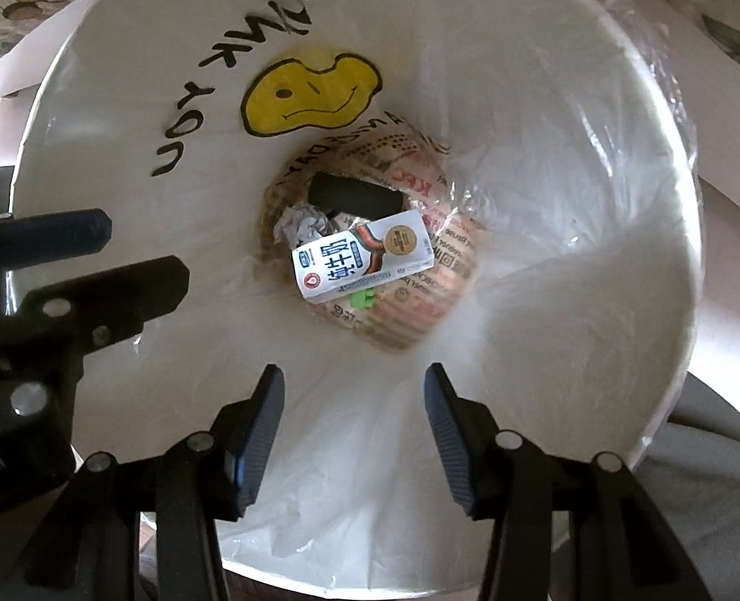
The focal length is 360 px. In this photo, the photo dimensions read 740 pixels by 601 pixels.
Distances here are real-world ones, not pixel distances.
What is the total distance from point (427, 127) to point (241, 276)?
0.609 ft

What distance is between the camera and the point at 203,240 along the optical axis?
242 mm

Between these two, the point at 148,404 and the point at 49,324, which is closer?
the point at 49,324

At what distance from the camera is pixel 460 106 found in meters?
0.149

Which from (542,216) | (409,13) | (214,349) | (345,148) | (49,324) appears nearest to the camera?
(49,324)

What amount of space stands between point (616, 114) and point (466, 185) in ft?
0.587

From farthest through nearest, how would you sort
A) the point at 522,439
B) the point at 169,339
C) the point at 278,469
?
the point at 169,339
the point at 278,469
the point at 522,439

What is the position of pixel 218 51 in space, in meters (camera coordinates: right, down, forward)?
(-0.075, -0.125, 0.134)

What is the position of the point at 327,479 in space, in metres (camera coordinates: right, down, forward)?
(-0.021, 0.091, 0.164)

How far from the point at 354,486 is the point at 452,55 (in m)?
0.197

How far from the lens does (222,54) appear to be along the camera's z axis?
0.137 meters

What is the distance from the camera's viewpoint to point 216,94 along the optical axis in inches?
6.47

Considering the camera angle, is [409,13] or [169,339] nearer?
[409,13]

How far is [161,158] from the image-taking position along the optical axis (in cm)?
16.9

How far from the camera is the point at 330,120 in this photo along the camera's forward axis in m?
0.237

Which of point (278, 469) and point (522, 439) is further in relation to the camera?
point (278, 469)

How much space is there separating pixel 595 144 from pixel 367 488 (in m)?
0.168

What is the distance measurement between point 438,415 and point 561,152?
93 mm

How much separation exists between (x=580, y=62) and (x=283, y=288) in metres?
0.304

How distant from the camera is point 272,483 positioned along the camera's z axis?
0.157 m

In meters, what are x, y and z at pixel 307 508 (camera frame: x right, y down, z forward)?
(-0.028, 0.097, 0.144)

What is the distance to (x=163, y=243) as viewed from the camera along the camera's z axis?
20.1 centimetres

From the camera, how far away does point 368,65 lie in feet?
0.540
